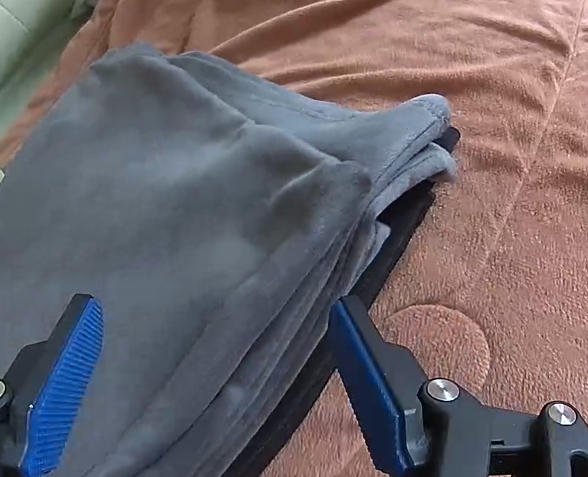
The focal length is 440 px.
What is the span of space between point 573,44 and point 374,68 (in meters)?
0.158

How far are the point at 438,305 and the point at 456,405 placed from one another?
134mm

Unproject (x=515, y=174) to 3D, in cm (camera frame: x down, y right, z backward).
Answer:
(-3.2, 12.5, -23.4)

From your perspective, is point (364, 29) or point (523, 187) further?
point (364, 29)

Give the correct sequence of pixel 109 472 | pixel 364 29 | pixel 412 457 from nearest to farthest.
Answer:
pixel 412 457 → pixel 109 472 → pixel 364 29

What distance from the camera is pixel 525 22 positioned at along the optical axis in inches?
11.55

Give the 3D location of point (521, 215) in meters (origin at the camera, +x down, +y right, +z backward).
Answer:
(-0.009, 0.120, -0.220)

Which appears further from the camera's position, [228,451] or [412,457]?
[228,451]

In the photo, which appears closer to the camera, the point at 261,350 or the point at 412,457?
the point at 412,457

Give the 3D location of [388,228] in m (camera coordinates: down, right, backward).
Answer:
(-0.004, 0.048, -0.229)

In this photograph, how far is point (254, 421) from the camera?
191 millimetres

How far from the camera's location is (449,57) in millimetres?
301

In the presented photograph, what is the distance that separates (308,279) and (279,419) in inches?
2.59

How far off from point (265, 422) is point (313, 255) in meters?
0.079

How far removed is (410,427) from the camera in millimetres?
78

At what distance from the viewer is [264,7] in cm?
35.9

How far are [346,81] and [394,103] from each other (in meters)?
0.043

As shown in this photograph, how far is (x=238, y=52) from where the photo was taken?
13.82 inches

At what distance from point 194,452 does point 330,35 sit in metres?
0.315

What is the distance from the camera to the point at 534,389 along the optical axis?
0.559ft

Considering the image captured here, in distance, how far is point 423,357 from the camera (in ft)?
0.643

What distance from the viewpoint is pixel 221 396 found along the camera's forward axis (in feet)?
0.618

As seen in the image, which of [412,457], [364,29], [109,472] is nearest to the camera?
[412,457]
